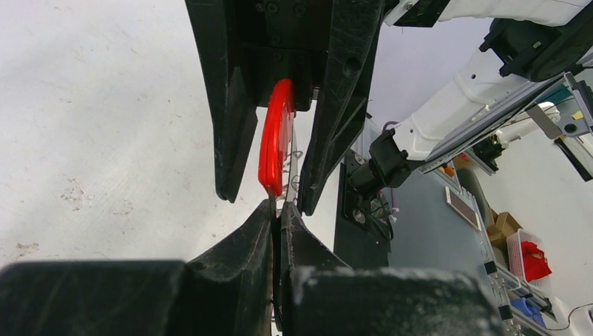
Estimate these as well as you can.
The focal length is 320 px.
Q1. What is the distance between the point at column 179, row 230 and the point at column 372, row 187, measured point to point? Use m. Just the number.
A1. 0.381

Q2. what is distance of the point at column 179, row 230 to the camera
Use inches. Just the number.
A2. 14.9

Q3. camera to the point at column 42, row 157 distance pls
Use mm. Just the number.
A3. 327

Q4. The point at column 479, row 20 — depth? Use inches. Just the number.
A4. 26.9

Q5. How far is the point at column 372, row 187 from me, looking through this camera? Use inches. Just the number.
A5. 24.6

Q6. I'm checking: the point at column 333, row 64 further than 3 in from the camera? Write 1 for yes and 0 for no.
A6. 1

